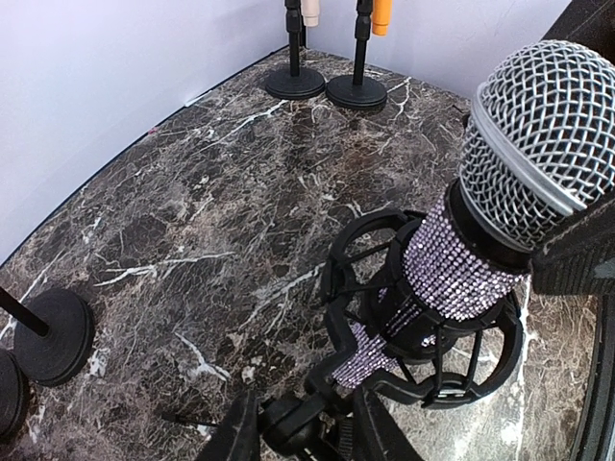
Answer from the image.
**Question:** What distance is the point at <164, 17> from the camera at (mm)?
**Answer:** Approximately 426 mm.

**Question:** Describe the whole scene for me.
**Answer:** A sparkly, pale purple microphone with a silver mesh head sits in a black ring-shaped holder above a dark marble-patterned surface with pale veins. Black stands with round bases are at the left and in the background, in front of a plain light wall. Black gripper parts can be seen at the right edge.

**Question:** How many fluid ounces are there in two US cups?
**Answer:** Two US cups hold 16 US fluid ounces.

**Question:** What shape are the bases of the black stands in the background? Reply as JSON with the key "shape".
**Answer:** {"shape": "round"}

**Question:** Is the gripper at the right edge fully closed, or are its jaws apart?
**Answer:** Its jaws are apart.

